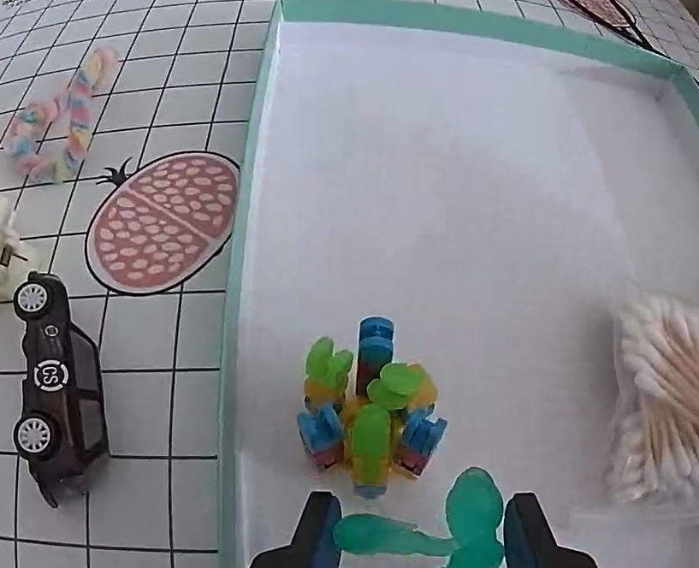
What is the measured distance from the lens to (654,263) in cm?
20.1

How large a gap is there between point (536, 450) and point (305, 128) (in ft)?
0.52

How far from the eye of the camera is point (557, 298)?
0.614ft

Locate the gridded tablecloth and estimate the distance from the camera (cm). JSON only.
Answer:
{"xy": [164, 488], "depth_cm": 14.7}

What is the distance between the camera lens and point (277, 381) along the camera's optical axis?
16.5cm

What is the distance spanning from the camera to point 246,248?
0.19 metres

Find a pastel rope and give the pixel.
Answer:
(66, 124)

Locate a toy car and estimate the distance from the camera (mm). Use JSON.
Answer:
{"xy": [62, 402], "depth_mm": 130}

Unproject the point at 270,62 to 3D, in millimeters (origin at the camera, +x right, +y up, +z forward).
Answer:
(-35, 94, 207)

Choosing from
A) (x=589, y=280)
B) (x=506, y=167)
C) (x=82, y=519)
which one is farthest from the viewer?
(x=506, y=167)

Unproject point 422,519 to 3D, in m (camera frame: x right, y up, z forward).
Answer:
(0.021, -0.070, 0.145)

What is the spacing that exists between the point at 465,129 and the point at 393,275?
0.285 ft

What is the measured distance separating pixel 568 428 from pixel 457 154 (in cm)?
12.3

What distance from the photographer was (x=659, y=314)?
15.4 cm

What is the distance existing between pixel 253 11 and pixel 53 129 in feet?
0.42

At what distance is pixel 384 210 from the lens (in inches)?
7.92

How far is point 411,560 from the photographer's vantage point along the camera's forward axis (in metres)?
0.14

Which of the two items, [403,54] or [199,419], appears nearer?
[199,419]

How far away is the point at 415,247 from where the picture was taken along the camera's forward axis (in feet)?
0.64

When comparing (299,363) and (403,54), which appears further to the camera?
(403,54)
